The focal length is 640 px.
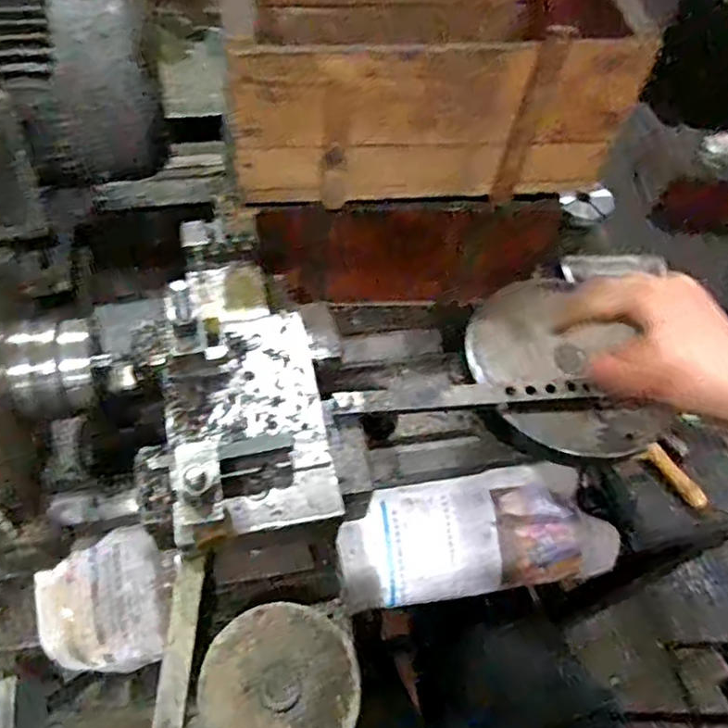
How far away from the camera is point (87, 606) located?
0.55 meters

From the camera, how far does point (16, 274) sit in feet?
2.06

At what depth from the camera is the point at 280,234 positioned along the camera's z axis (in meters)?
0.71

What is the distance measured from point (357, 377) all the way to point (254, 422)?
16.6cm

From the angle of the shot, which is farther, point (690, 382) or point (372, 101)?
point (372, 101)

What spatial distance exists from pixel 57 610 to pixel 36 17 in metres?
0.55

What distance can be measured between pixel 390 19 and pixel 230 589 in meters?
0.63

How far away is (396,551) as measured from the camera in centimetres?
59.7

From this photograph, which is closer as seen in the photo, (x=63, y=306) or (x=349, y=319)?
(x=63, y=306)

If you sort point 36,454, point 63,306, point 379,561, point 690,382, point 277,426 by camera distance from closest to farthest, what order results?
point 690,382 < point 277,426 < point 36,454 < point 379,561 < point 63,306

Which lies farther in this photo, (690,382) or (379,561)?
(379,561)

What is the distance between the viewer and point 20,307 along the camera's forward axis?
0.64 metres

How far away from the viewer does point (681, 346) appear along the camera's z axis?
38.1 centimetres

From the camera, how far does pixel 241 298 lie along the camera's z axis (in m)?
0.57

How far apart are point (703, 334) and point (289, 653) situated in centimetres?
31.6

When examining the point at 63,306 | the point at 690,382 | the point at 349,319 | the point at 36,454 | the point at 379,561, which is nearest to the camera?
the point at 690,382

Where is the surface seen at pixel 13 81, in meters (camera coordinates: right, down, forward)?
(-0.322, -0.259, 0.567)

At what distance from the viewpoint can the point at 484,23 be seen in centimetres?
70.8

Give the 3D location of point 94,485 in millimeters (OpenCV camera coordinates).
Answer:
(-221, 100, 505)

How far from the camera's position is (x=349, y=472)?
515 millimetres

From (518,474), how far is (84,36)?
0.59m

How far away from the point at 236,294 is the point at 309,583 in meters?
0.26

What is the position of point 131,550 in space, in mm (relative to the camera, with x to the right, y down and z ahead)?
(-211, 169, 556)
